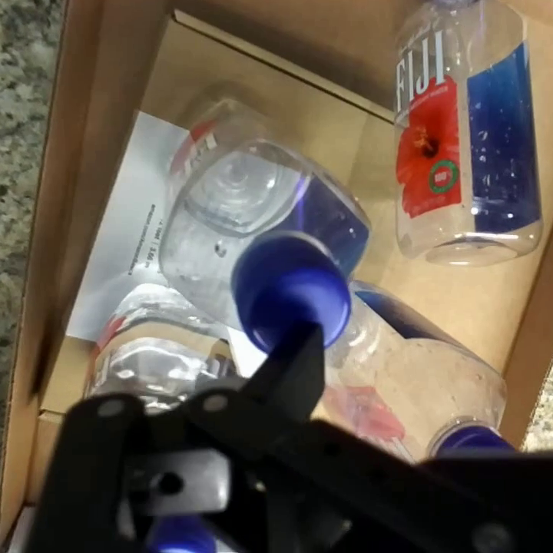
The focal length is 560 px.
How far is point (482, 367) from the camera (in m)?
0.241
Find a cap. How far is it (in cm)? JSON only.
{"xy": [288, 279], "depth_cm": 15.6}
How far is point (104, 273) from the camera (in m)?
0.304
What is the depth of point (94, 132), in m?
0.301
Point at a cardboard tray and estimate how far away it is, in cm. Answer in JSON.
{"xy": [144, 58], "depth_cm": 30.0}
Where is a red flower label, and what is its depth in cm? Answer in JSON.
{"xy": [428, 154], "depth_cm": 27.2}
